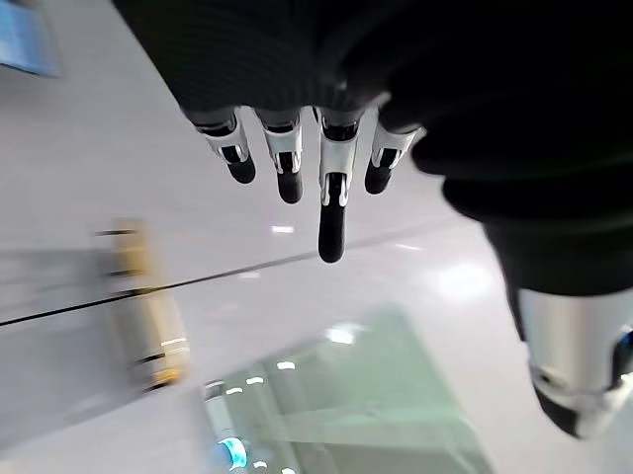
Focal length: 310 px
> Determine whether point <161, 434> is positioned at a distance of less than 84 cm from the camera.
Yes.
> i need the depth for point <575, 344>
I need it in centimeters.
About 20 cm.
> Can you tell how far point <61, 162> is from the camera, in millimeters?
About 630 mm.
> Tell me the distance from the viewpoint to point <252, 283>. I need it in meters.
About 0.70 m.
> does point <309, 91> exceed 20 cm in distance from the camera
No.
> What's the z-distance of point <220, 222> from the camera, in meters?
About 0.74 m.
